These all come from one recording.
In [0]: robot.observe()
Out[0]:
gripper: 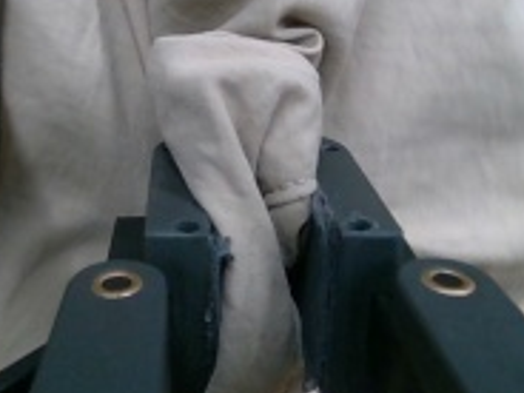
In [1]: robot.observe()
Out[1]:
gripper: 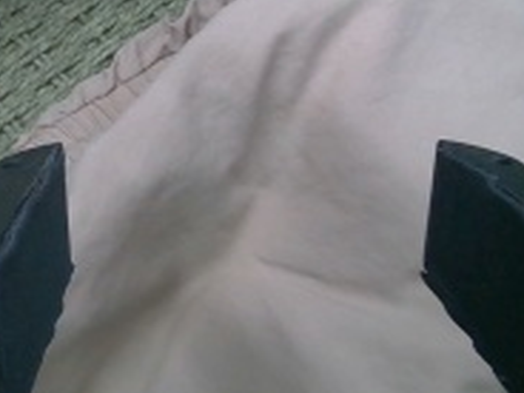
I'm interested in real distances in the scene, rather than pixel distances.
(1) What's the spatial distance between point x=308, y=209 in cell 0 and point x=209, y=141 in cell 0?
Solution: Roughly 1.6 cm.
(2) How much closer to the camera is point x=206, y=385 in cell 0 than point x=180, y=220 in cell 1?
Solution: 7.7 cm.
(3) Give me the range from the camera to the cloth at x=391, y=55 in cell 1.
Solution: Roughly 16.5 cm.
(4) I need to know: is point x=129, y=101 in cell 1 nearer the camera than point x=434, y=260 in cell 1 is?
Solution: Nope.
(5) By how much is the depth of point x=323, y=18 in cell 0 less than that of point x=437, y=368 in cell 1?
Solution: 5.3 cm.
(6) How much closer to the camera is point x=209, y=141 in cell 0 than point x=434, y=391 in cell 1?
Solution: 6.6 cm.
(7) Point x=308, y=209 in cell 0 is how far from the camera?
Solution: Roughly 8.4 cm.
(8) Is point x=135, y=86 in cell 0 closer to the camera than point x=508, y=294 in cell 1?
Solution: Nope.
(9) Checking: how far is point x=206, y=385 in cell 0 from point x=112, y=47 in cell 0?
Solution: Roughly 6.2 cm.
